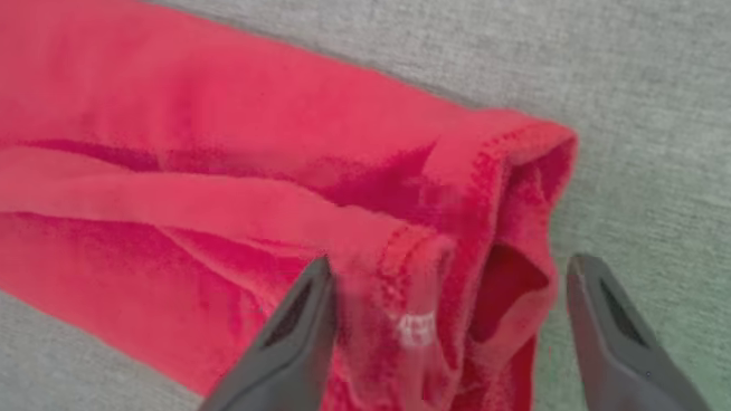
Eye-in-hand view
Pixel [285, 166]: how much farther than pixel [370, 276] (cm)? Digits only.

4.2

